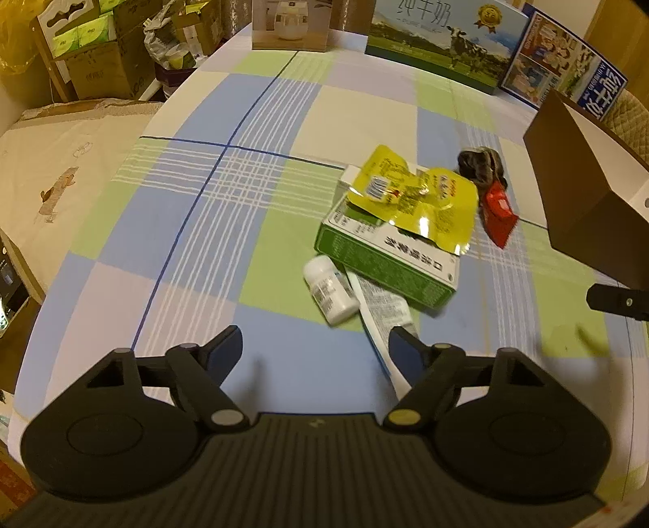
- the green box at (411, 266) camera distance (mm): 215
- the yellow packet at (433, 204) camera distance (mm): 237
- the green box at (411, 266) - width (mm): 46
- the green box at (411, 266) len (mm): 114
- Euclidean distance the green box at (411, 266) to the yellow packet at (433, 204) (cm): 6
